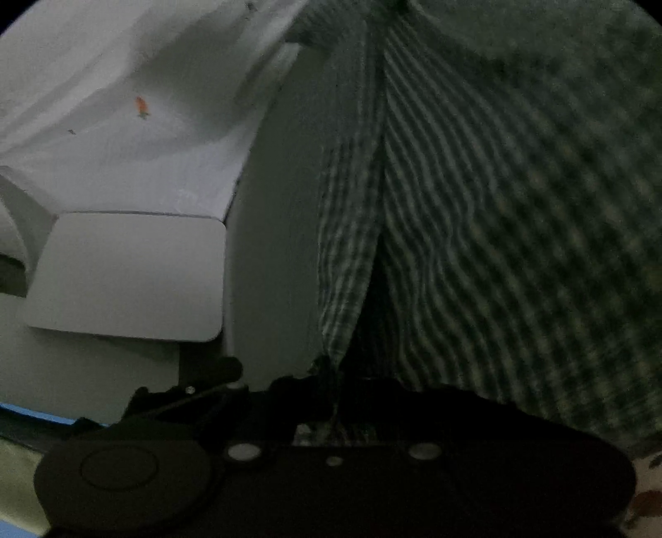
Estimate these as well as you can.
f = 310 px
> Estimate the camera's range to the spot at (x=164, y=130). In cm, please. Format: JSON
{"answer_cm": 59.2}
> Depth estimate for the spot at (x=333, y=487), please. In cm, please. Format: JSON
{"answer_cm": 4.5}
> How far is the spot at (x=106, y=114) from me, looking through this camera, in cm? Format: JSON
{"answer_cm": 49.1}
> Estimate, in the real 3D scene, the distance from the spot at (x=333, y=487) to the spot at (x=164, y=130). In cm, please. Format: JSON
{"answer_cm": 80.8}
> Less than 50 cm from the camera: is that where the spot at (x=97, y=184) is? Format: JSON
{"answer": false}
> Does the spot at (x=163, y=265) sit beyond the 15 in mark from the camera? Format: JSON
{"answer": true}
